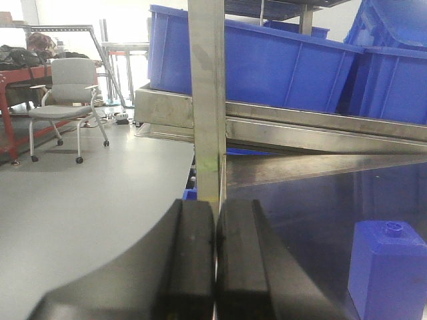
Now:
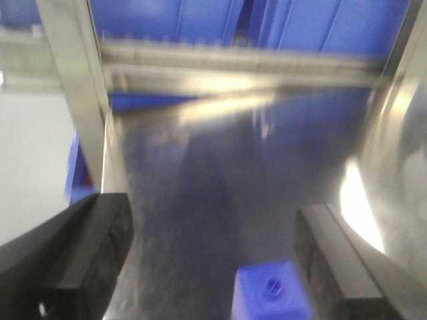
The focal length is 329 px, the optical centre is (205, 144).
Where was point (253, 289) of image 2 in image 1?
[373, 230]
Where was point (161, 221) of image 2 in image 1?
[275, 221]
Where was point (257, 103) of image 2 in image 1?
[359, 159]
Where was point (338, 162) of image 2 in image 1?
out of view
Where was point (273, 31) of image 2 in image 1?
[373, 98]
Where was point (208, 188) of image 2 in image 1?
[317, 206]
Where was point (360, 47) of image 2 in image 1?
out of view
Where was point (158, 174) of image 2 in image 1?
[269, 194]
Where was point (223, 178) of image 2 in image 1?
[331, 201]
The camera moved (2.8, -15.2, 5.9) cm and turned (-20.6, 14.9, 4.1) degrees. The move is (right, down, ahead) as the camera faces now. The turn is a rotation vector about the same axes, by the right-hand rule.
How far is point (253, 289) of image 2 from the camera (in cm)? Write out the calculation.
Same point in image 1: (373, 230)
Lens distortion: small
Corrected for the turn = (373, 230) rotated by (20.6, -14.9, -4.1) degrees = (274, 99)
Shift in y = 99 - 289 = -190 px
Pixels from centre = 99 - 144 = -45 px
Depth = (focal length * move down - pixels from centre * move ahead) / shift = (329 * (-15.2) - (-45) * 5.9) / (-190) = (-5000.8 - (-265.5)) / (-190) = -4735.3 / (-190) = 24.9 cm
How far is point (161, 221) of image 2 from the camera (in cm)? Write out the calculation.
Same point in image 1: (275, 221)
Lens distortion: small
Corrected for the turn = (275, 221) rotated by (20.6, -14.9, -4.1) degrees = (188, 98)
Shift in y = 98 - 221 = -123 px
Pixels from centre = 98 - 144 = -46 px
Depth = (focal length * move down - pixels from centre * move ahead) / shift = (329 * (-15.2) - (-46) * 5.9) / (-123) = (-5000.8 - (-271.4)) / (-123) = -4729.4 / (-123) = 38.5 cm
